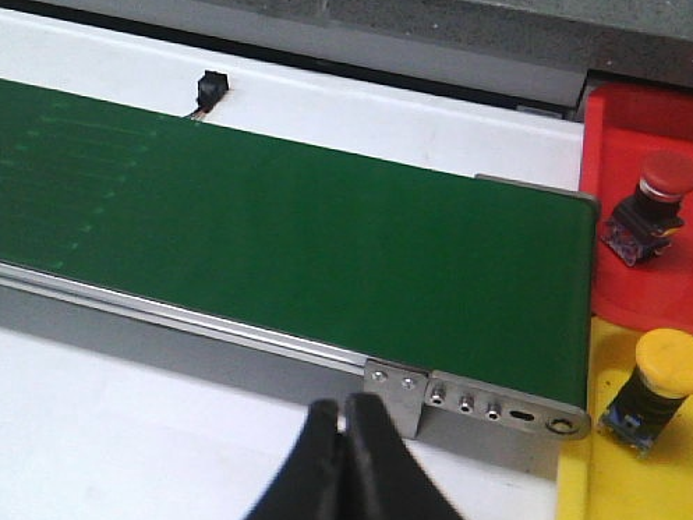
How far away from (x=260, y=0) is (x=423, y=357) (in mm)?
369

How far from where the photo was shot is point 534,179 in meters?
0.541

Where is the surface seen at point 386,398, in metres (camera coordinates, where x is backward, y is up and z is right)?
(-0.365, -0.074, 0.022)

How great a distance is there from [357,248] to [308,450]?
306 mm

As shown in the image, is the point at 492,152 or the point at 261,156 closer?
the point at 261,156

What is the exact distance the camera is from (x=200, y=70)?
61.9 cm

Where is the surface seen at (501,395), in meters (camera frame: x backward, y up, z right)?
(-0.336, -0.066, 0.076)

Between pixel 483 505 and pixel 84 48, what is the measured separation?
523mm

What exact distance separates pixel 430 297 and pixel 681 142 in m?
0.322

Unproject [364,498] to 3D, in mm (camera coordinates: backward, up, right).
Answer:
(-83, -29, 2)

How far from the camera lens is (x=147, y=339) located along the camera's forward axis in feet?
1.426

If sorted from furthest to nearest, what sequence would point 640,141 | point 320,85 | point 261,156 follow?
point 320,85
point 640,141
point 261,156

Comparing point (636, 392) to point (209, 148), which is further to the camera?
point (209, 148)

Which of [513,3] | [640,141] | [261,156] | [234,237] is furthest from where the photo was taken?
[640,141]

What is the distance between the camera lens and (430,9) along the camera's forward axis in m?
0.542

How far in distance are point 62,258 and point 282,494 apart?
339mm

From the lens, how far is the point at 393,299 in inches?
14.69

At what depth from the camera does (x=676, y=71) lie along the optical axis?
1.723 ft

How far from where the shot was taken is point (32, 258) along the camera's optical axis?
384 millimetres

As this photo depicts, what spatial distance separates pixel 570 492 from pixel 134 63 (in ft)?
1.653

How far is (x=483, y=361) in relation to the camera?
1.144 ft

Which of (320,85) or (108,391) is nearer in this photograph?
(108,391)

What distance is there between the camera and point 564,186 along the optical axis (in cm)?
53.6
